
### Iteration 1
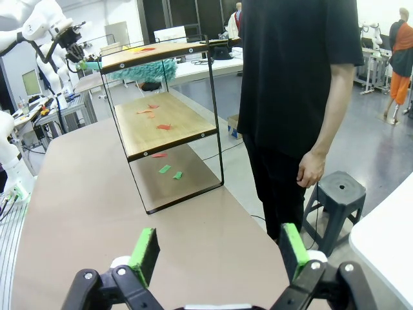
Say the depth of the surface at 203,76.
75.8 in
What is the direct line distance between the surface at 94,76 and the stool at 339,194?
115.3 in
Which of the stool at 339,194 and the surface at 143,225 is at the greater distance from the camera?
the stool at 339,194

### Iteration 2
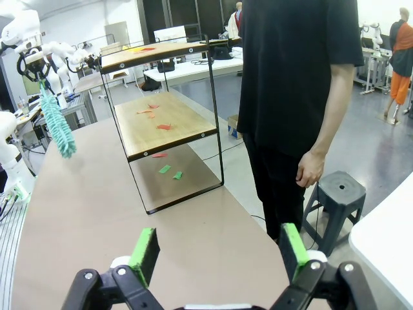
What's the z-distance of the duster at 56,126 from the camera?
27.3 in

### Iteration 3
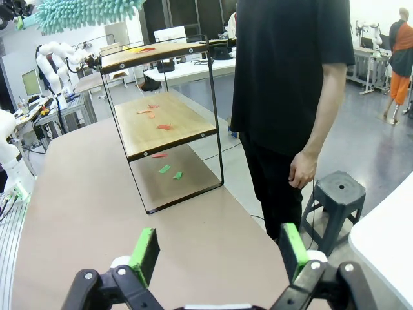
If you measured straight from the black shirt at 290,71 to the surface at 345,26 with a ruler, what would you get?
7.4 in
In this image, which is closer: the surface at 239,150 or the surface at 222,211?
the surface at 222,211
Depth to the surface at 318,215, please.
50.7 in
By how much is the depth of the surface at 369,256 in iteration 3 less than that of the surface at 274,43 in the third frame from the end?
7.4 in
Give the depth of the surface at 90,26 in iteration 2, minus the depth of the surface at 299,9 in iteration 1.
181.7 in
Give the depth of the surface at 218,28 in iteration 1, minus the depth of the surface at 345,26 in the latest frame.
264.2 in
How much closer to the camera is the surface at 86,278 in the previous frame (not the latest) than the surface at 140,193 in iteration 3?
19.6 in
